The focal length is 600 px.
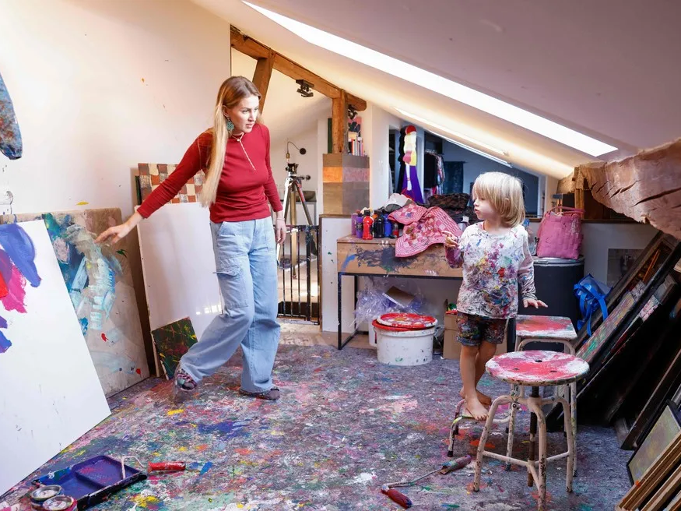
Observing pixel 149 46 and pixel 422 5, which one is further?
pixel 149 46

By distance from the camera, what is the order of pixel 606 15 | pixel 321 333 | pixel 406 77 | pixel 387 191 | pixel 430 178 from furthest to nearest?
pixel 430 178 > pixel 387 191 > pixel 321 333 > pixel 406 77 > pixel 606 15

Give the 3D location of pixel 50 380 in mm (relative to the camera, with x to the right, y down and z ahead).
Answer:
(-1176, 506, 2439)

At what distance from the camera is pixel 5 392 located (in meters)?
2.20

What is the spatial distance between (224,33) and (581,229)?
2.83 metres

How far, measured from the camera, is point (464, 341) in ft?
8.25

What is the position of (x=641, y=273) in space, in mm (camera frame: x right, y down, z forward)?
(1539, 90, 3065)

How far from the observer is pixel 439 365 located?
359cm

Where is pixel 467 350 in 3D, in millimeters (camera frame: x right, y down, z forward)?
(533, 397, 2524)

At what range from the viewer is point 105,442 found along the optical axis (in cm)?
253

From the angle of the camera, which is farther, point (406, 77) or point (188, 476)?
point (406, 77)

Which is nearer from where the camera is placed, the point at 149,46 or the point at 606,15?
the point at 606,15

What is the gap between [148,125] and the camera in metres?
3.62

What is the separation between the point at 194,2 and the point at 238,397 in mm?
2603

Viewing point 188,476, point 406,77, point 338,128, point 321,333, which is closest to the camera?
point 188,476

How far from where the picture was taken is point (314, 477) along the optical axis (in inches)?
87.5

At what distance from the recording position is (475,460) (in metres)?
2.24

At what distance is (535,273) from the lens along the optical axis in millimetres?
3494

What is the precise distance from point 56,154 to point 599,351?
2641 mm

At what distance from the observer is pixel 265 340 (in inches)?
121

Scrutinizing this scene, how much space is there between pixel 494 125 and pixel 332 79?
3188mm

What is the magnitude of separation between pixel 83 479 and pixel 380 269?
2.08 metres

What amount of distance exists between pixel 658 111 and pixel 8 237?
2.37 metres
